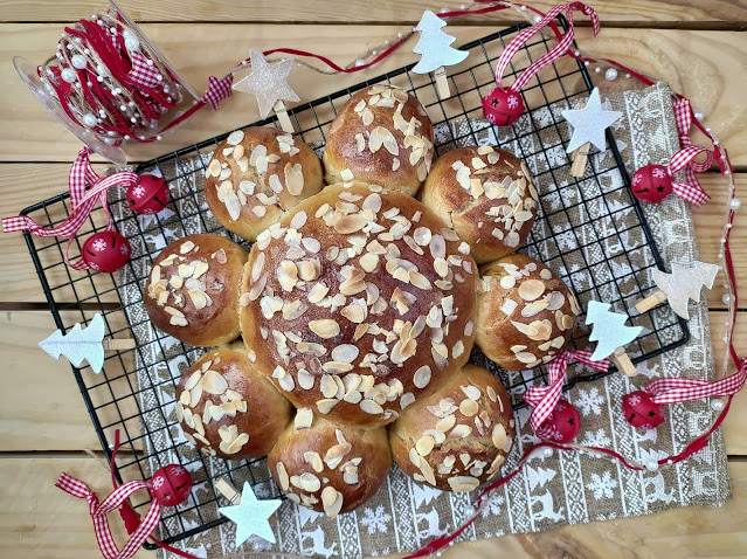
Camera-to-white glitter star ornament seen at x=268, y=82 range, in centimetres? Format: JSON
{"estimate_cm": 59}
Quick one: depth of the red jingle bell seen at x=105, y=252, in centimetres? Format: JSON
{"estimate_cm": 59}
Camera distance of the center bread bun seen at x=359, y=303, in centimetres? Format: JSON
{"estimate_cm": 52}
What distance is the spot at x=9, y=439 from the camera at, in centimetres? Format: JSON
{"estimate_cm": 63}
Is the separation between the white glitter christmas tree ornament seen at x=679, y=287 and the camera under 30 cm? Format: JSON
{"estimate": false}
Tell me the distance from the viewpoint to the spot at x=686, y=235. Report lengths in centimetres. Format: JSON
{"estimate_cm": 61}
